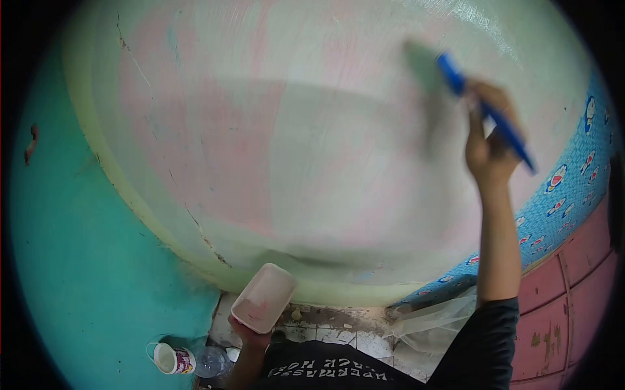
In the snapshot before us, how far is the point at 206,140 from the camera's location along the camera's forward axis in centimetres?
31.6

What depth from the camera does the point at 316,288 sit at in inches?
39.04

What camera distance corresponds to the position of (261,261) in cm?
75.5

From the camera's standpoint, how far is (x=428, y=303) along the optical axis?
1401 mm

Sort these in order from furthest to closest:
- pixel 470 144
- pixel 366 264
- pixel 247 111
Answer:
1. pixel 366 264
2. pixel 247 111
3. pixel 470 144

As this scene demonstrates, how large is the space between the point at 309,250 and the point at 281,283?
15.3cm

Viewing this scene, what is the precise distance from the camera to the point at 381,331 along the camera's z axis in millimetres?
1274

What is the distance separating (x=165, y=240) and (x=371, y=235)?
3.011 feet

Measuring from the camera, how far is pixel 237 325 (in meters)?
0.40

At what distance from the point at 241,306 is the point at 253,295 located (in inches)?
1.86

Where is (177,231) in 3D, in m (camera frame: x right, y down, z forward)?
(-0.649, 0.135, 0.762)

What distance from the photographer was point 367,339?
4.059 feet

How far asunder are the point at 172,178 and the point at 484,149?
58.7 centimetres

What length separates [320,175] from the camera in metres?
0.37

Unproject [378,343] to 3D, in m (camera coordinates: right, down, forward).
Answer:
(0.475, 1.102, 1.218)

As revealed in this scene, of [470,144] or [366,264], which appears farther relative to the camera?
[366,264]

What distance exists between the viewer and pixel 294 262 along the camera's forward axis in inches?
28.59

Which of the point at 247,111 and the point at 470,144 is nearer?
the point at 470,144

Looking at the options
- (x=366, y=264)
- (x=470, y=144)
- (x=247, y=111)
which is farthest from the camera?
(x=366, y=264)

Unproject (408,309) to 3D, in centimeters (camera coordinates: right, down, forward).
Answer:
(64.2, 75.4, 116.4)

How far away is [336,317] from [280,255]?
1.00 metres

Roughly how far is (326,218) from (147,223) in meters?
0.77

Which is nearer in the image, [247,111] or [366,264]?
[247,111]
